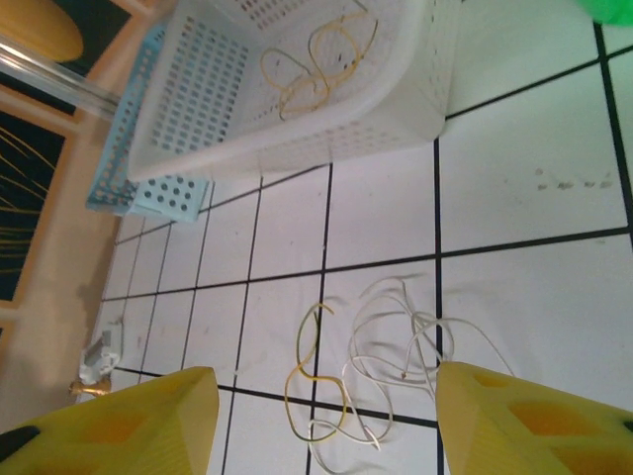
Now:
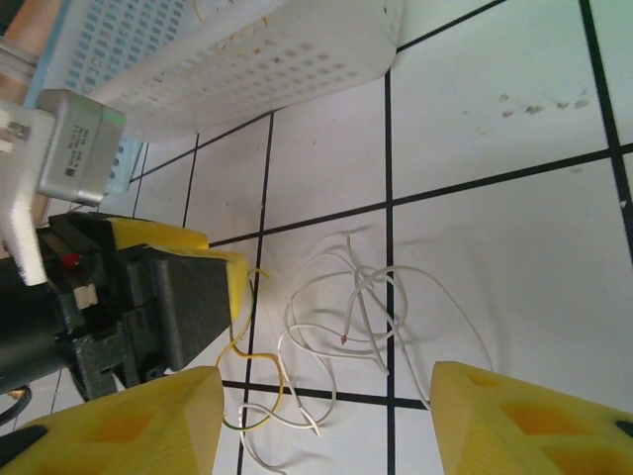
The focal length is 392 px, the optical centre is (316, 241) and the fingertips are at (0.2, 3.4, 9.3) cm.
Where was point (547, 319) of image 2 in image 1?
[575, 366]
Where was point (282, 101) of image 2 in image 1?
[341, 157]
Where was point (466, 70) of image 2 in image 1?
[507, 144]
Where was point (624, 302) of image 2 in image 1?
out of view
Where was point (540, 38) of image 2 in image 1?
[571, 122]
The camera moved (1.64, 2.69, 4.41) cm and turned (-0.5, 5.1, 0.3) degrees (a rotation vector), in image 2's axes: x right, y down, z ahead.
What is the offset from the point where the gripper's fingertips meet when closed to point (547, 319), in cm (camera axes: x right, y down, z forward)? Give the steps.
Same point in image 1: (575, 366)
Lens distortion: small
With the camera's turn undone = (575, 366) rotated by (0.5, -5.1, -0.3) degrees = (528, 355)
Shift in y = 355 - 319 = 36 px
Pixels from centre = 355 - 241 = 114 px
Depth = (focal length * move down - pixels from centre * move ahead) / shift = (392 * 2.69 - 114 * 4.41) / 36 = (1054.48 - 502.74) / 36 = 551.74 / 36 = 15.3 cm
Right of the camera = (x - centre x) * depth / focal length = (547 - 316) * 15.3 / 392 = 9.0 cm
Down from the camera = (y - centre y) * depth / focal length = (319 - 241) * 15.3 / 392 = 3.0 cm
Offset = (right, down, depth) - fingertips = (9.0, 3.0, 15.3) - (0.2, 3.4, 9.3) = (8.8, -0.4, 6.0) cm
Between the fingers? no
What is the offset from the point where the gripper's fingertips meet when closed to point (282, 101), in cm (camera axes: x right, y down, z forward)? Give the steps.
Same point in image 1: (341, 157)
Lens distortion: small
With the camera's turn undone = (341, 157) rotated by (0.5, -5.1, -0.3) degrees = (306, 154)
Shift in y = 154 - 101 = 53 px
Pixels from centre = 154 - 241 = -87 px
Depth = (focal length * move down - pixels from centre * move ahead) / shift = (392 * 2.69 - (-87) * 4.41) / 53 = (1054.48 - (-383.67)) / 53 = 1438.15 / 53 = 27.1 cm
Right of the camera = (x - centre x) * depth / focal length = (282 - 316) * 27.1 / 392 = -2.4 cm
Down from the camera = (y - centre y) * depth / focal length = (101 - 241) * 27.1 / 392 = -9.7 cm
Offset = (right, down, depth) - fingertips = (-2.4, -9.7, 27.1) - (0.2, 3.4, 9.3) = (-2.6, -13.1, 17.8) cm
Between the fingers? no
